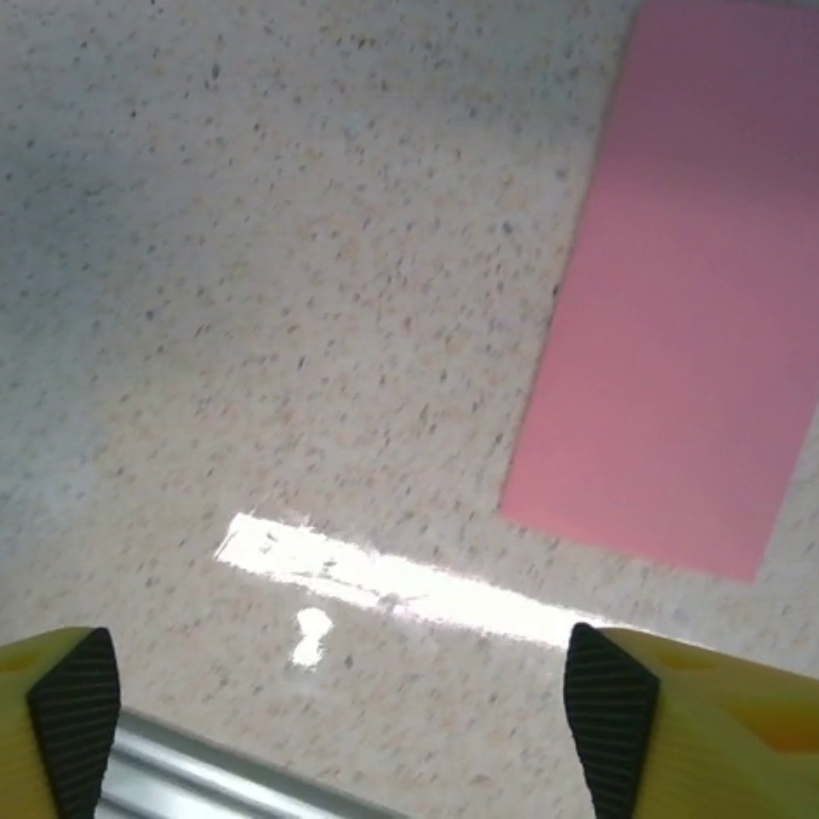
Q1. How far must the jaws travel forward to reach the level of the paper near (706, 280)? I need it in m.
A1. around 0.168 metres

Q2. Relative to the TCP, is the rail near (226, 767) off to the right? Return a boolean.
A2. false

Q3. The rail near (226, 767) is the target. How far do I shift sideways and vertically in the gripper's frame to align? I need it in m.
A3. 0.052 metres to the left and 0.223 metres down

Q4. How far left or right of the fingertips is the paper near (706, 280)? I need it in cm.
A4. 13.1 centimetres to the right

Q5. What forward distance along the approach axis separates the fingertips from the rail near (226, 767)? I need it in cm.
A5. around 14.4 centimetres

